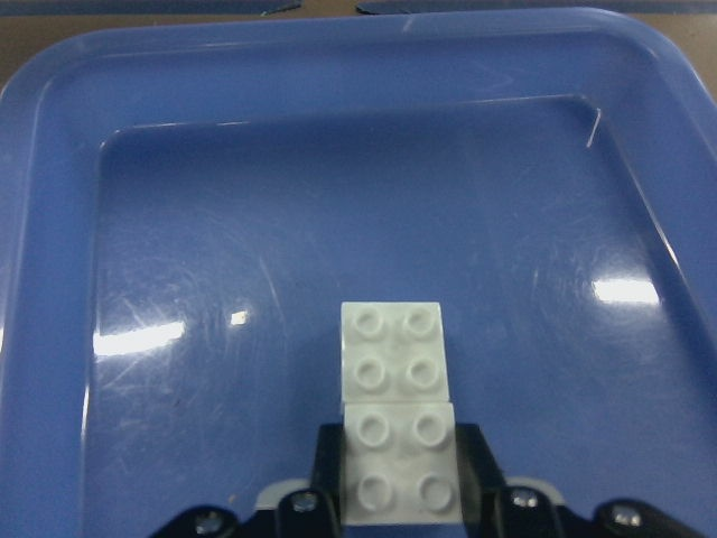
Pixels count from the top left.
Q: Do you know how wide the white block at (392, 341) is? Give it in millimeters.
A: about 31 millimeters
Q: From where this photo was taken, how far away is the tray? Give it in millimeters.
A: about 206 millimeters
